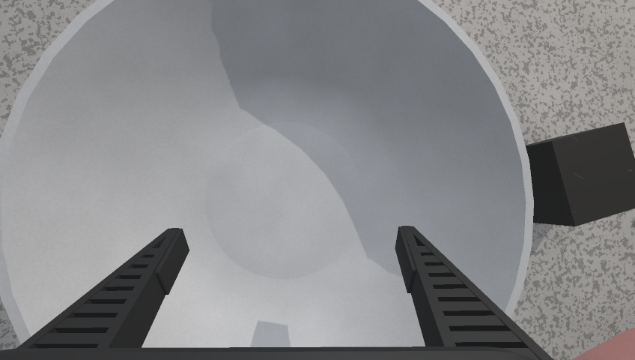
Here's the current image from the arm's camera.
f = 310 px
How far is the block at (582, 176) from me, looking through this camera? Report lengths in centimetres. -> 12.3cm
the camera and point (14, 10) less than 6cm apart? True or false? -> false
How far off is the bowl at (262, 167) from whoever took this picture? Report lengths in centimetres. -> 13.8cm
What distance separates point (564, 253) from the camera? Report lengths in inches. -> 6.2in
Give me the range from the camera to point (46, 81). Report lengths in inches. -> 3.6in
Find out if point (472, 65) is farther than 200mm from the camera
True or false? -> false
